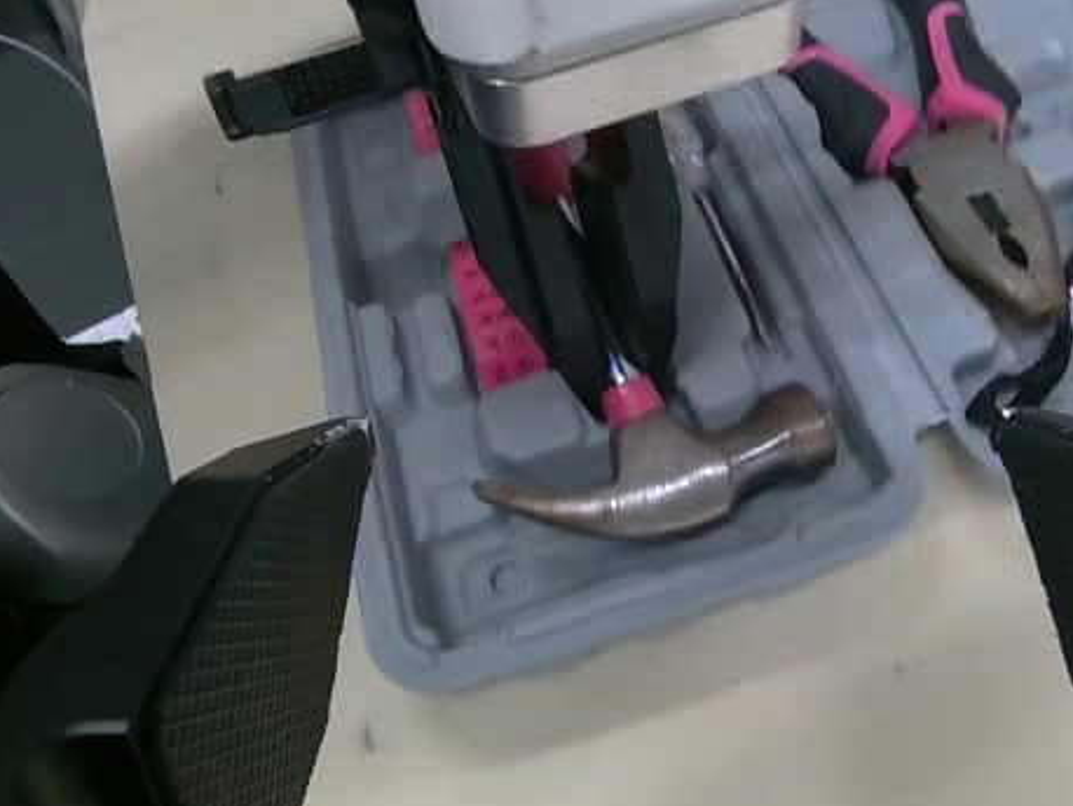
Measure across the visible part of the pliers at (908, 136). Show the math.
Actual size ≈ 4.6 cm
Opposite edges: (851, 172), (1006, 76)
Size in the image = √((1006 − 851)² + (172 − 76)²) = 182 px
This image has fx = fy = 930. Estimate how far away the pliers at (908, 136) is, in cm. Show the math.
Distance = focal length × actual size ÷ size in the image = 930 × 4.6 ÷ 182 = 23.5 cm
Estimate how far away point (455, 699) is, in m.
0.19
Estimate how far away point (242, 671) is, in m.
0.07
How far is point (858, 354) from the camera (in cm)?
19.6
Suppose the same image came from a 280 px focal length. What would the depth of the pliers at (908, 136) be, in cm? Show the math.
Distance = focal length × actual size ÷ size in the image = 280 × 4.6 ÷ 182 = 7.1 cm
